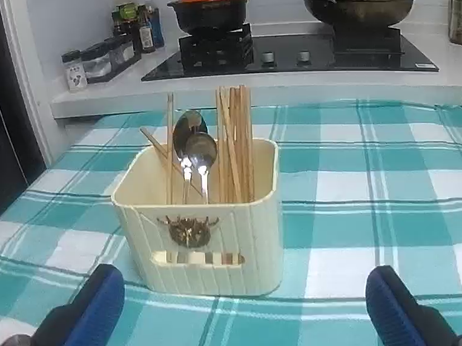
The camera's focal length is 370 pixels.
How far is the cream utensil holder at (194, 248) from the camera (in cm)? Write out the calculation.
Actual span ≈ 15.4 cm
Opposite edges: (120, 223), (280, 215)
Apparent span = √((280 - 120)² + (223 - 215)²) = 160 px
Depth = focal length · actual span / apparent span = 370 · 15.4 / 160 = 35.6 cm
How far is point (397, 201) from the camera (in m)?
0.485
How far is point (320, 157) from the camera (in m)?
0.610
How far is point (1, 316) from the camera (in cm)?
36.3
